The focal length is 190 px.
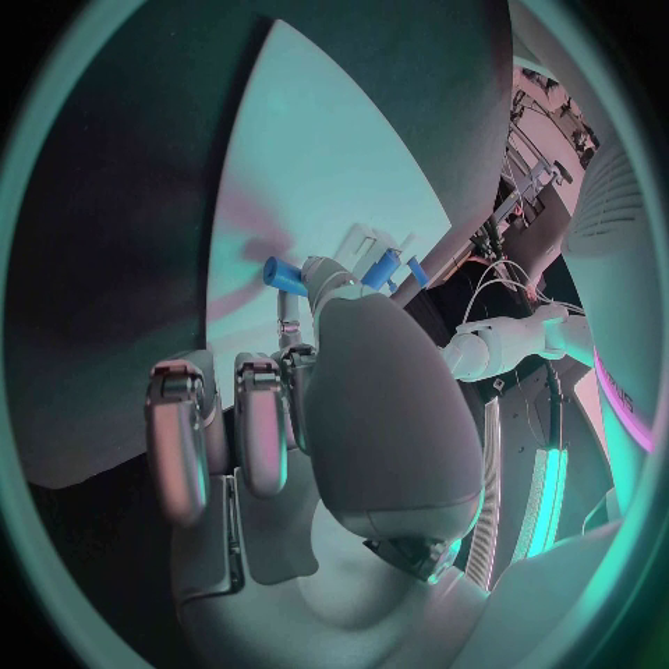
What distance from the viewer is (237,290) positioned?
4.75 inches

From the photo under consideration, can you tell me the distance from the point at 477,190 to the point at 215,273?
0.395 meters

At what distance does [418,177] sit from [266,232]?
0.452ft

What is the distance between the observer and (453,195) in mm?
202

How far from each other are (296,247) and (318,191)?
3.6 cm

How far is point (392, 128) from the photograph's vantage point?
0.086 metres

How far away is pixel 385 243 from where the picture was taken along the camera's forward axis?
0.162 metres

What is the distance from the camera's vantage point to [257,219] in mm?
89

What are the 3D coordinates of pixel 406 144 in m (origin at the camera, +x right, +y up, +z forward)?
(0.054, 0.107, 0.101)

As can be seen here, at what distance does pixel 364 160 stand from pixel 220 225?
88mm

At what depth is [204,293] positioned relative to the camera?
0.107 m

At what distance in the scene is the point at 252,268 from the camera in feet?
0.376

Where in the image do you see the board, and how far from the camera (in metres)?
(322, 155), 0.081 metres

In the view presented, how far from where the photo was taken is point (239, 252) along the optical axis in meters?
0.098

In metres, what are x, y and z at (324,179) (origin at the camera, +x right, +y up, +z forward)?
(-0.003, 0.071, 0.094)

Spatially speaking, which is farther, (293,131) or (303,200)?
(303,200)

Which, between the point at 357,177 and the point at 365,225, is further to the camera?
the point at 365,225

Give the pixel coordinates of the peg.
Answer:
(285, 273)

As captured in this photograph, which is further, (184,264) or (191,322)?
(191,322)
